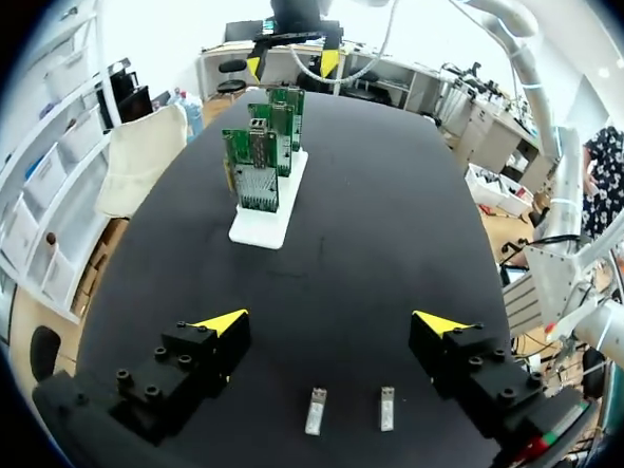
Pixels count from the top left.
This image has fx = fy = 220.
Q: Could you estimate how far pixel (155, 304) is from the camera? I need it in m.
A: 0.235
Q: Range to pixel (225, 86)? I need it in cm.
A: 171.5
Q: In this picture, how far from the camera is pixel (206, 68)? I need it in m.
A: 2.017
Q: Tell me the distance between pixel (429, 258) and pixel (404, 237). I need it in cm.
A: 5.3
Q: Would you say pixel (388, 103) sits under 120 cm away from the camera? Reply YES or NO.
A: NO
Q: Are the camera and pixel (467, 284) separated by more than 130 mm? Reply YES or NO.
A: YES
